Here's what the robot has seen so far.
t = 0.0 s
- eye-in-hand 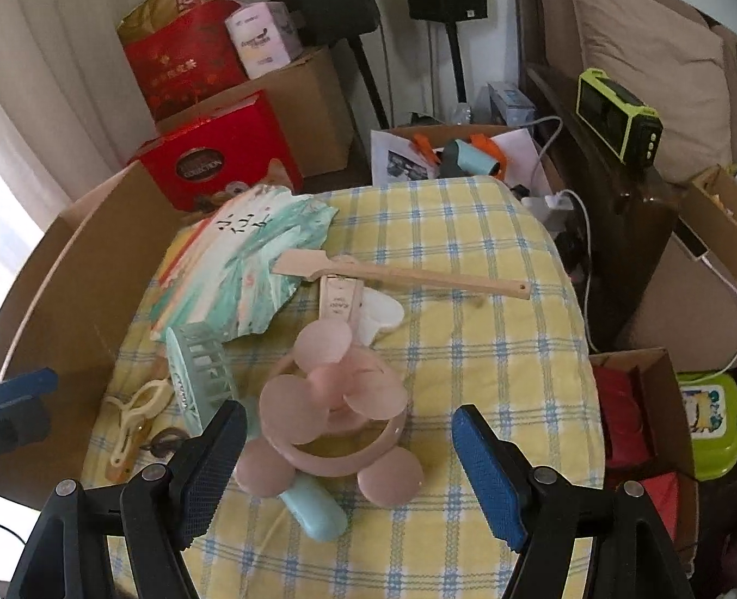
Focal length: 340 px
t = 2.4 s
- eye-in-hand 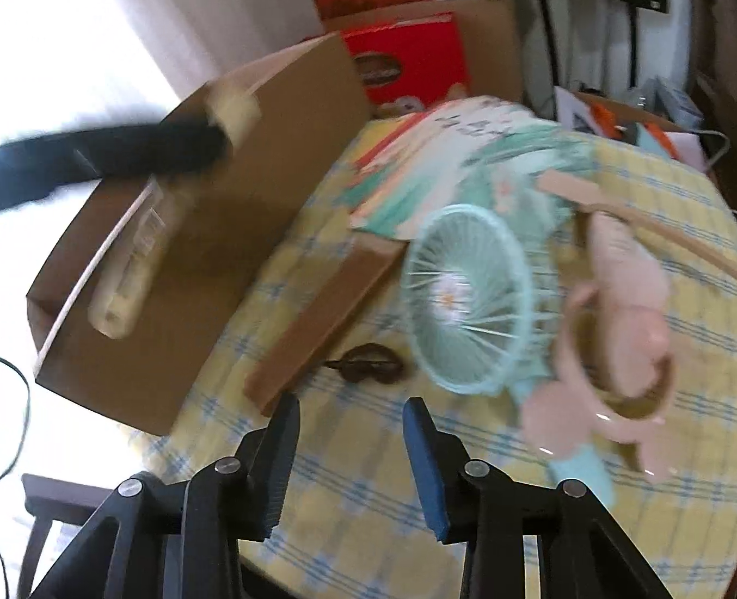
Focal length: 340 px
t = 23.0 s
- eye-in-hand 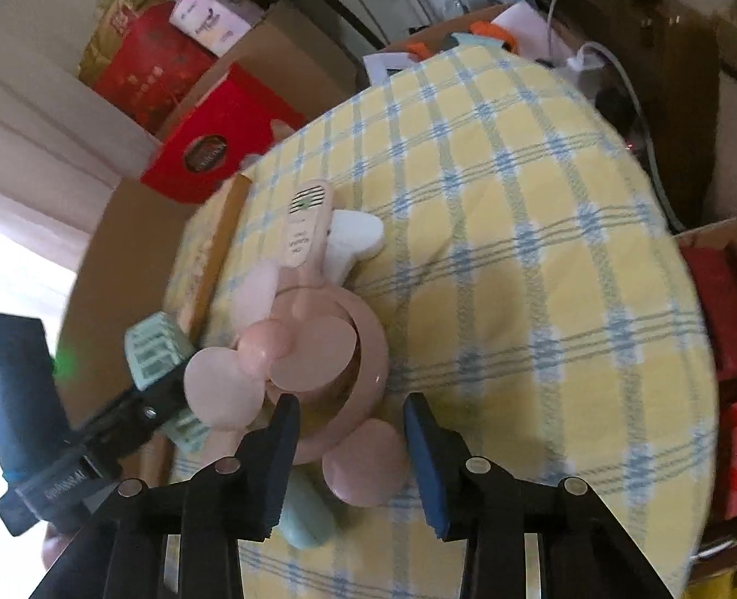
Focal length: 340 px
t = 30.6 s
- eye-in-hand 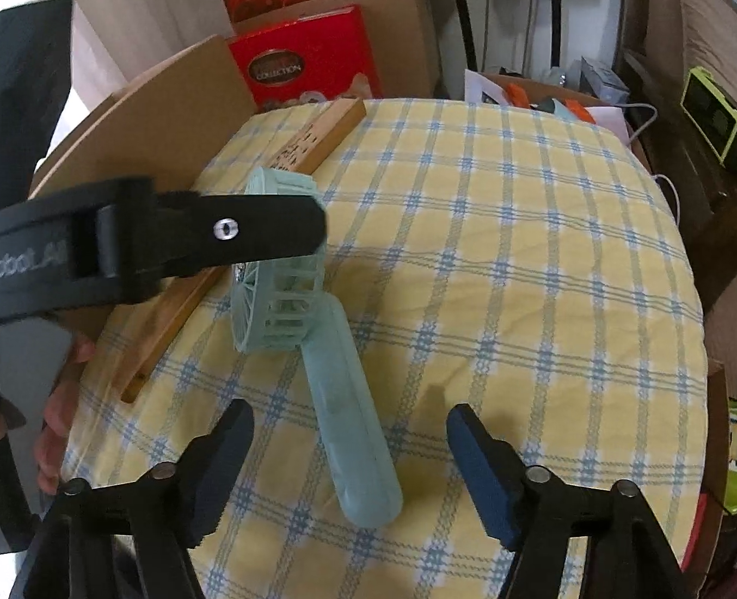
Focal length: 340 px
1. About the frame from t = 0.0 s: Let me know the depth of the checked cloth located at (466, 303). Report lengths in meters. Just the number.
0.227
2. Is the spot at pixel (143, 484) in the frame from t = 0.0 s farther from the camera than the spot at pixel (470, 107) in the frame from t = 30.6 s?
No
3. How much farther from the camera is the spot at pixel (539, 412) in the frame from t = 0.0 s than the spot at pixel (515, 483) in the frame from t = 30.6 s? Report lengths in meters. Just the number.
0.103
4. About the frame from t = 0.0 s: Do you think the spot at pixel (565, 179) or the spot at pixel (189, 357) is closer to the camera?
spot at pixel (189, 357)
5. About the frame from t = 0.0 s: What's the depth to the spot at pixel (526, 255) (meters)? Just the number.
0.242
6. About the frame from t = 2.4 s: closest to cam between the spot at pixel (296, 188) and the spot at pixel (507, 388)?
spot at pixel (507, 388)
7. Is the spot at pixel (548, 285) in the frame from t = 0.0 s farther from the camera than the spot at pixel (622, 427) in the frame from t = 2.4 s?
Yes
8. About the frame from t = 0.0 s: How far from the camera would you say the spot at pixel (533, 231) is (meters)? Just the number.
0.261
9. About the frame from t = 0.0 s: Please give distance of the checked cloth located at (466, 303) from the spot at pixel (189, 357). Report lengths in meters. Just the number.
0.179
